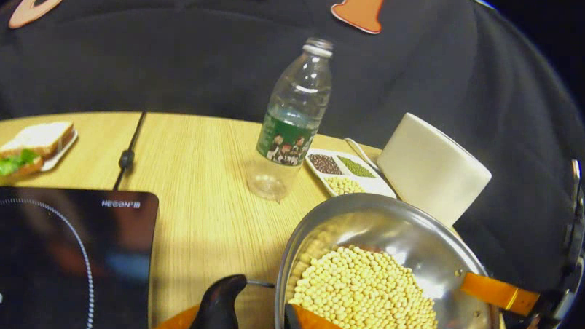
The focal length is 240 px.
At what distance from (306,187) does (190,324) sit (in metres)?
0.29

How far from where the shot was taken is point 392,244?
25.0 centimetres

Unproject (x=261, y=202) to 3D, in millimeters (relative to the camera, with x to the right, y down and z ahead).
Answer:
(-39, 55, 292)

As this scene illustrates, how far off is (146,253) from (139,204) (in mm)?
55

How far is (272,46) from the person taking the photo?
0.41m

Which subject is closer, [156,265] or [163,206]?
[156,265]

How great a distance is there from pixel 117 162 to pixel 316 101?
27.5 cm

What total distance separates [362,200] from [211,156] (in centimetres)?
23.3

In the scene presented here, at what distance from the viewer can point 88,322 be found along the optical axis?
0.208 ft

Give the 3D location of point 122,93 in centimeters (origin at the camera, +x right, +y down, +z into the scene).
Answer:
(-33.7, -19.2, 37.5)

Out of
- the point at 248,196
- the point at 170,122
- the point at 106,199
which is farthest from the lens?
the point at 170,122

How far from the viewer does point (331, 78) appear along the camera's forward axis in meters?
0.48

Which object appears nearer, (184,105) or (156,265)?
(156,265)

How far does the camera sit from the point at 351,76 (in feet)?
1.58

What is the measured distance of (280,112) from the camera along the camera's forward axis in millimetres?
259

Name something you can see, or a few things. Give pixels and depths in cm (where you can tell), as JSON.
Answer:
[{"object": "black cable", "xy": [130, 151]}, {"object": "steel pot", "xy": [418, 238], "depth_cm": 24.8}, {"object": "water bottle", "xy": [293, 121]}, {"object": "black induction cooktop", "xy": [40, 274]}, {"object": "plate", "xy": [61, 153], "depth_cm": 21.6}, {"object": "white toaster", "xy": [433, 169], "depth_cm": 35.2}]

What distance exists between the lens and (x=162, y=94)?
415 millimetres

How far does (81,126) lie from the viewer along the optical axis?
302mm
